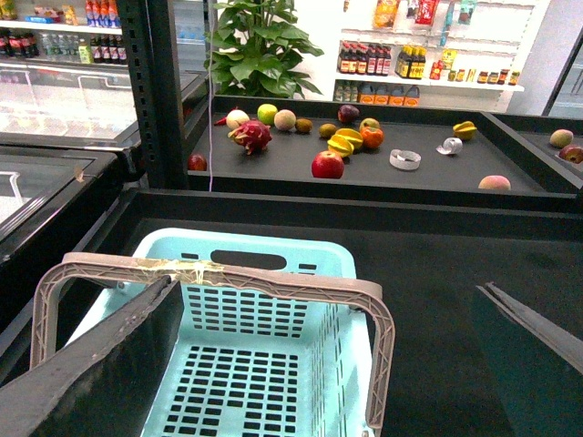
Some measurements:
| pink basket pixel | No pink basket in this image |
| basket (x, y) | (246, 382) |
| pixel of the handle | (219, 273) |
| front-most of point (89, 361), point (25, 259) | Point (89, 361) |
